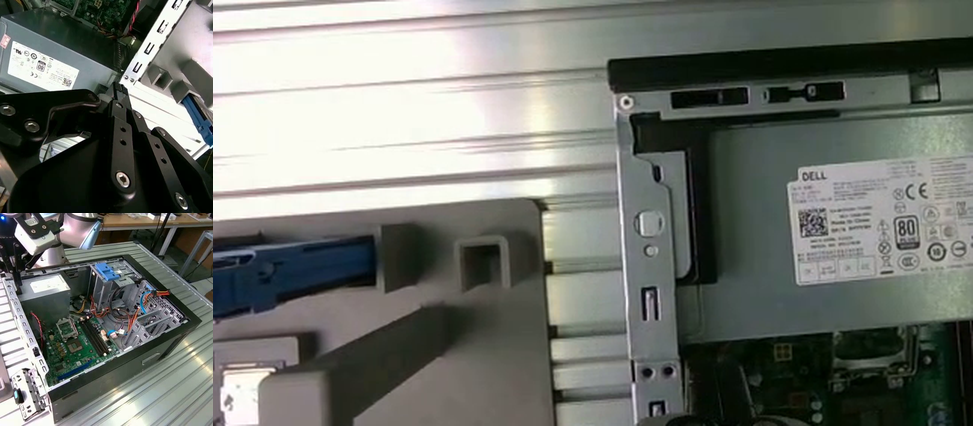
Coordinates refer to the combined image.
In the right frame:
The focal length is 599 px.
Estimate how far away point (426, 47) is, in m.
0.374
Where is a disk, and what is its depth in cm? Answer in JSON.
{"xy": [264, 282], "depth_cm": 23.9}
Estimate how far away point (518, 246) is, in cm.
34.4
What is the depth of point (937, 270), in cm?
21.7
